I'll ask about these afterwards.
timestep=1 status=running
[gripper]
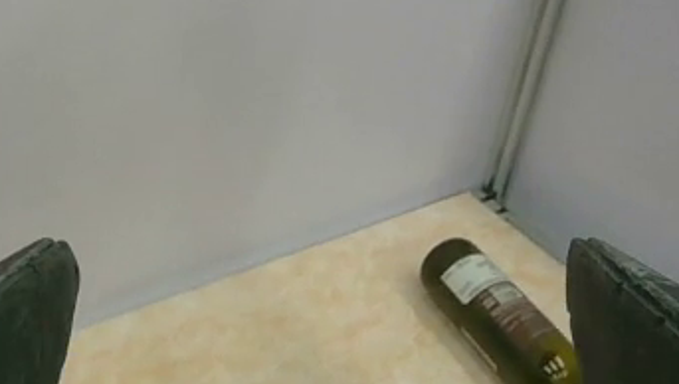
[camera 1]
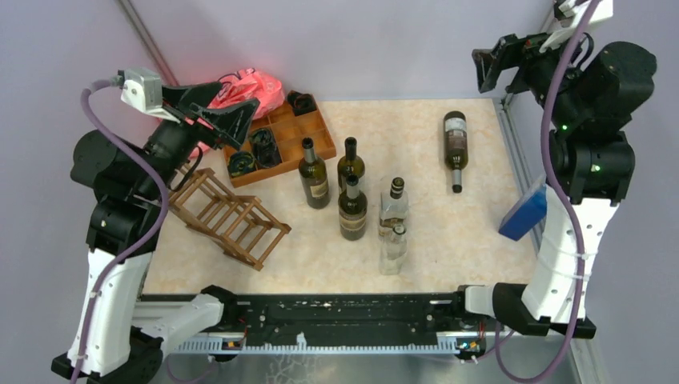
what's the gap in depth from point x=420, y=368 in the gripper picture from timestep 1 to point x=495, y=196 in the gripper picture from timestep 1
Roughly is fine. Looks like 32 cm.
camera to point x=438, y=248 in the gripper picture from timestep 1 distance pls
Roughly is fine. The camera is 95 cm from point x=438, y=248 in the gripper picture from timestep 1.
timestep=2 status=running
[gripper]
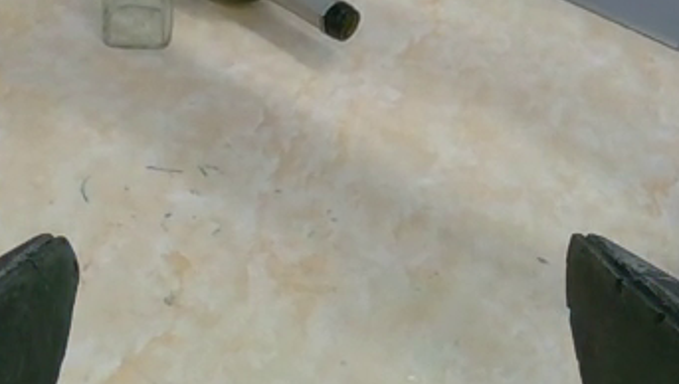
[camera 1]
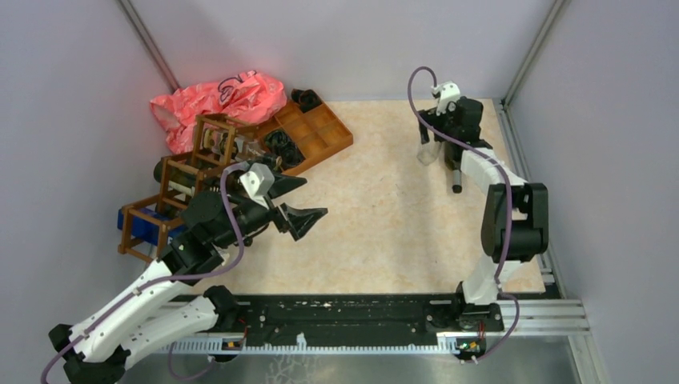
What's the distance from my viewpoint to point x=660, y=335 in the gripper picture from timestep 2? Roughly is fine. 11 cm.
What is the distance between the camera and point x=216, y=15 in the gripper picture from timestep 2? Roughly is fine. Somewhere near 69 cm.
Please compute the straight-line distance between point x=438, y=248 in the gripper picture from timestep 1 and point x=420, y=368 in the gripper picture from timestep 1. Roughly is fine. I get 14 cm.
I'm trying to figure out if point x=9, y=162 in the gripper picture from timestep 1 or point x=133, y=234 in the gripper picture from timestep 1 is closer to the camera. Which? I'd say point x=9, y=162 in the gripper picture from timestep 1.
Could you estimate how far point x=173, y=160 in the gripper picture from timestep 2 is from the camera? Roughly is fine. Around 59 cm.
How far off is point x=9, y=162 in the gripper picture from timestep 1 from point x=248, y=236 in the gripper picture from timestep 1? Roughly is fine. That's roughly 30 cm.
